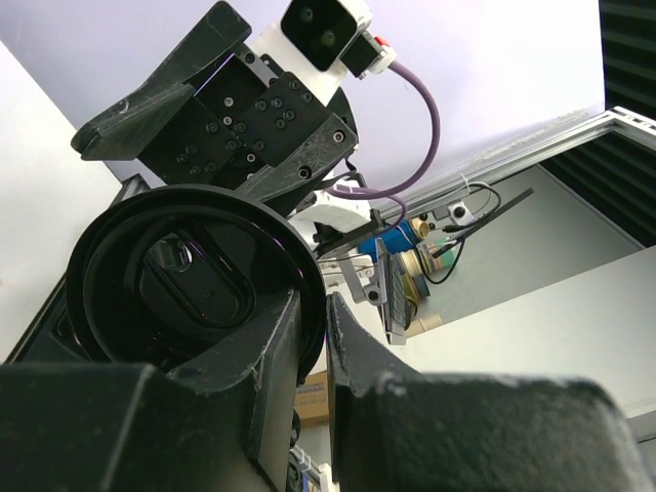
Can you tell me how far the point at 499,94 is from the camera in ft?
2.603

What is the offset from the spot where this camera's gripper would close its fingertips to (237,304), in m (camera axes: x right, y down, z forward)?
(-0.029, 0.004, 0.006)

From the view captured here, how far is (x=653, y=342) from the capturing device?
10.119 feet

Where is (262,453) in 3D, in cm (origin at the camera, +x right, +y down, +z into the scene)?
(-1.2, 3.7, 7.4)

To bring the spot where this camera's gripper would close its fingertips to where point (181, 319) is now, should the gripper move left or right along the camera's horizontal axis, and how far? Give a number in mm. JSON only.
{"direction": "left", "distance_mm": 52}

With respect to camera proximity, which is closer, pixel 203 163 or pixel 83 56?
pixel 203 163

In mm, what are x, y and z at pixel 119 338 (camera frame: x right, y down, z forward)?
(-79, 34, 153)

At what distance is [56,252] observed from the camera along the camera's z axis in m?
0.521

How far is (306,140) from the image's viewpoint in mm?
232

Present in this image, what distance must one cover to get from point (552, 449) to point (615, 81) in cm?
435.2

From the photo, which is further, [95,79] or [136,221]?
[95,79]

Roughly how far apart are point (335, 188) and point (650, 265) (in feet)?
13.529

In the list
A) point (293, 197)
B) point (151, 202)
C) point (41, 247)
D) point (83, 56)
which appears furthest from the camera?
point (83, 56)

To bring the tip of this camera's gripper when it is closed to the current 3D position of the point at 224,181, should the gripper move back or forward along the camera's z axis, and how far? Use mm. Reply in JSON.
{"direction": "forward", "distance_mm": 99}

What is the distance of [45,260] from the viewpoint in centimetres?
50.0

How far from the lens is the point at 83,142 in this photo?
17.0 centimetres

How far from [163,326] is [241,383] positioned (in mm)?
113

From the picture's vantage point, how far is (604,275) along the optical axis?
3562 millimetres

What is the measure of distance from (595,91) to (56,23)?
39.05 inches

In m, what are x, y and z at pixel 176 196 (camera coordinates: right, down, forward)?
(-0.050, -0.018, 0.135)

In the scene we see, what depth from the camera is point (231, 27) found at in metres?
0.228

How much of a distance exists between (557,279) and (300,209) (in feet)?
12.762

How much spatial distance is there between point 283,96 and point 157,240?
130 millimetres

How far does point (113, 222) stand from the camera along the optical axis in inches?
5.43

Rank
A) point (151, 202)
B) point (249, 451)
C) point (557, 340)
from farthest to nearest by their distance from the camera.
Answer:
point (557, 340) > point (151, 202) > point (249, 451)

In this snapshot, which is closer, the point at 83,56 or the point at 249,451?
the point at 249,451

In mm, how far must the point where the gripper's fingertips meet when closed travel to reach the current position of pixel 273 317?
40
